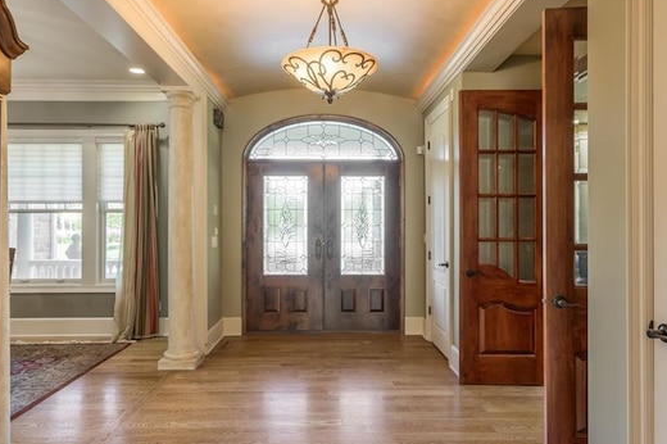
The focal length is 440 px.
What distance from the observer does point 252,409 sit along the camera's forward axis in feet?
10.1

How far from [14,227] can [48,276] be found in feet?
2.14

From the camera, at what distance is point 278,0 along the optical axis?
2.86 meters

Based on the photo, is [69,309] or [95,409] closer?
[95,409]

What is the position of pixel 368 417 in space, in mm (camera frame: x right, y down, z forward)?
(237, 1313, 2965)

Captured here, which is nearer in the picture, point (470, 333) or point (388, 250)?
point (470, 333)

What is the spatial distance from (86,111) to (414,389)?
14.8ft

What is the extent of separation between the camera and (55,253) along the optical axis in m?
4.96

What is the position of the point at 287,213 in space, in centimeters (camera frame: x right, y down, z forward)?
(-55, -10, 528)

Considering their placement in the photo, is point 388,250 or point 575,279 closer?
point 575,279

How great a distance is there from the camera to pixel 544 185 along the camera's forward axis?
224 cm

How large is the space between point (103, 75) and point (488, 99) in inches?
152

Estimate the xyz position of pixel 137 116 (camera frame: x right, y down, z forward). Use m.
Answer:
(-2.22, -1.20, 4.92)

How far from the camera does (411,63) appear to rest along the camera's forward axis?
404 centimetres

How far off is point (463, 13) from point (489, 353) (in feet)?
8.55

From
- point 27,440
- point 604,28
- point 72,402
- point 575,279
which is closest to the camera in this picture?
point 604,28

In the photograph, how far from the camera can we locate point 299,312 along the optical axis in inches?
208

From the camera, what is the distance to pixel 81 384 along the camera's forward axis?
3.59 m

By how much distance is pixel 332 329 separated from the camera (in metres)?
5.29

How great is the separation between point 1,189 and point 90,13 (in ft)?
4.44

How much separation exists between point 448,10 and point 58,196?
4520mm

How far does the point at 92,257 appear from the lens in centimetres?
493

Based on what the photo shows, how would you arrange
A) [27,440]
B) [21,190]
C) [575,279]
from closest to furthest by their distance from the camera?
1. [575,279]
2. [27,440]
3. [21,190]
